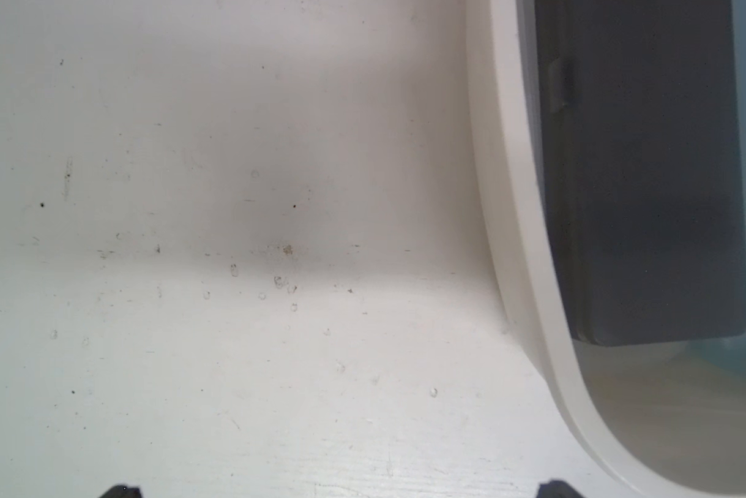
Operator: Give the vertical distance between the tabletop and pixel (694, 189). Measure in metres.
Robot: 0.046 meters.
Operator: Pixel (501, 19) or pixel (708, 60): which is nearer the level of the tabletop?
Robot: Pixel (708, 60).
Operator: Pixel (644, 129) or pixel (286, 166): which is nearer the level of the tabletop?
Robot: Pixel (286, 166).
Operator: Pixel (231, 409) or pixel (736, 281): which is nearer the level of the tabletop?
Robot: Pixel (231, 409).
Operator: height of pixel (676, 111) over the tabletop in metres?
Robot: 0.046 meters.
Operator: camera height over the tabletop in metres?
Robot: 0.202 meters.
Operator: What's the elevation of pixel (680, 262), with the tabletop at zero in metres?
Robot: 0.046 meters.
